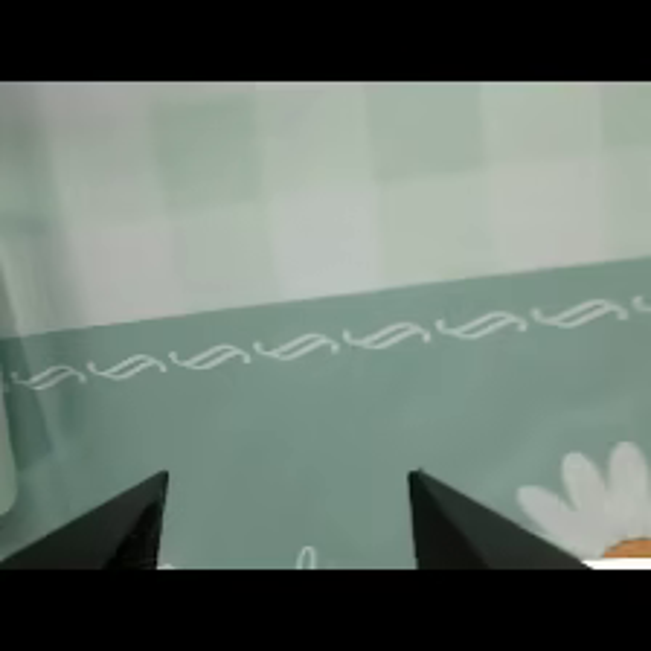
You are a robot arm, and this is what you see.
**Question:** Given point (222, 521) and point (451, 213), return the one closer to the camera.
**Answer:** Point (451, 213), it seems.

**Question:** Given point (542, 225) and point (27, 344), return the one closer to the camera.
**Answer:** Point (542, 225), it seems.

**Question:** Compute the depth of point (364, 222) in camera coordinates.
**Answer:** Approximately 25.1cm.

